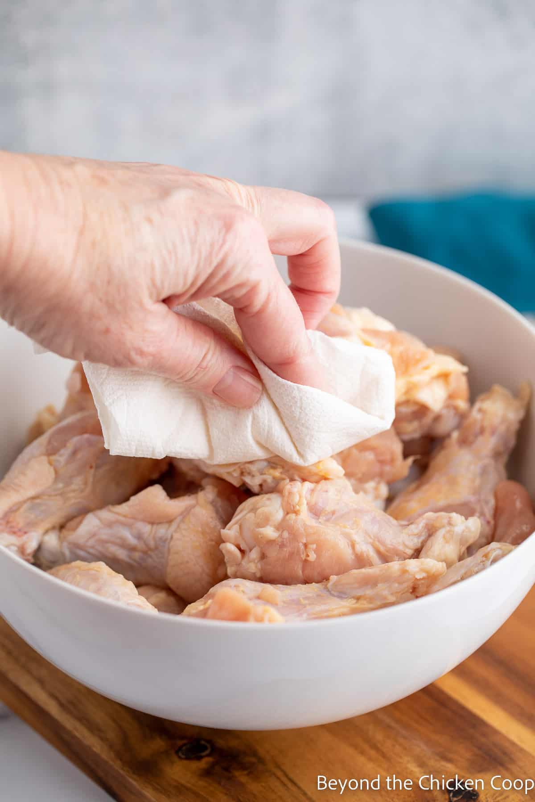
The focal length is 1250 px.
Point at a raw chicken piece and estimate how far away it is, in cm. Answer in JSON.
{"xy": [318, 593], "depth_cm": 45.6}
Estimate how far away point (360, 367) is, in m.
0.490
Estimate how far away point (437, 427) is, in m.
0.570
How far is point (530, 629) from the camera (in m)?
0.531
